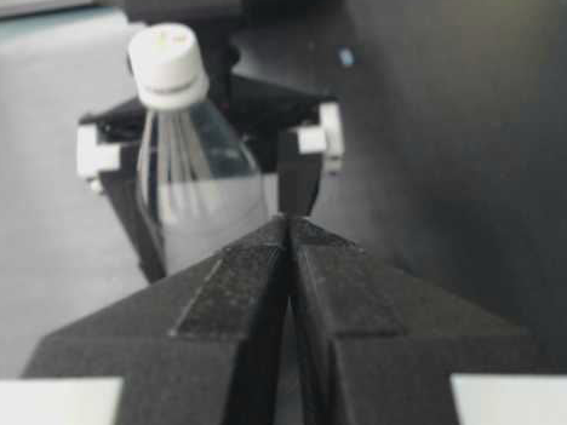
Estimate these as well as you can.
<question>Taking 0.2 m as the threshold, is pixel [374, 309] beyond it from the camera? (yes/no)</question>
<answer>no</answer>
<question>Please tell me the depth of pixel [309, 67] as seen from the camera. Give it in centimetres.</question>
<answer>approximately 69.7 cm</answer>
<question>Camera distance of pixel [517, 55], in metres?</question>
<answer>approximately 0.671 m</answer>
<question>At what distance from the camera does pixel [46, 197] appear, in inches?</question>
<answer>approximately 24.1 in</answer>
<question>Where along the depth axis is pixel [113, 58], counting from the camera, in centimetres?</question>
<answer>approximately 75.2 cm</answer>
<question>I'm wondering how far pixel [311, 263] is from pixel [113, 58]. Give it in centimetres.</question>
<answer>approximately 67.2 cm</answer>
